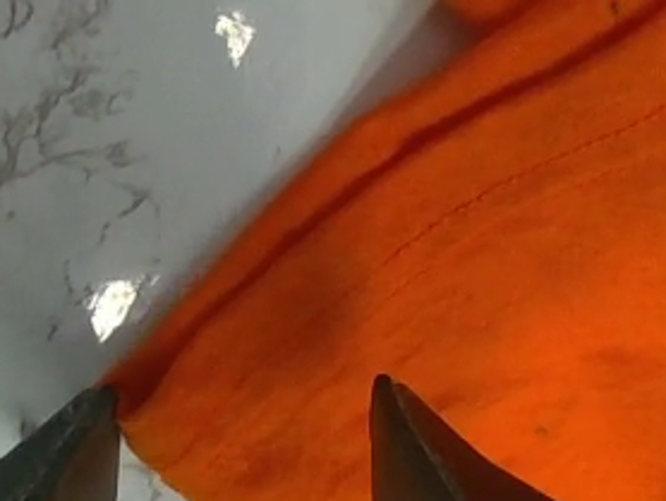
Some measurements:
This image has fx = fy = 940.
[request] From the camera, how far is point (425, 343)?
(A) 44.6 cm
(B) 16.1 cm
(C) 26.8 cm
(D) 9.7 cm
[reply] B
[request] Which is farther away in this picture, point (247, 152) or point (233, 487)?
(A) point (233, 487)
(B) point (247, 152)
[reply] A
[request] What depth would a depth sensor at the camera report for point (305, 327)?
(A) 15.0 cm
(B) 8.5 cm
[reply] A
[request] Which is nearer to the camera, would you say: point (307, 77) or point (614, 233)?
(A) point (307, 77)
(B) point (614, 233)
[reply] A
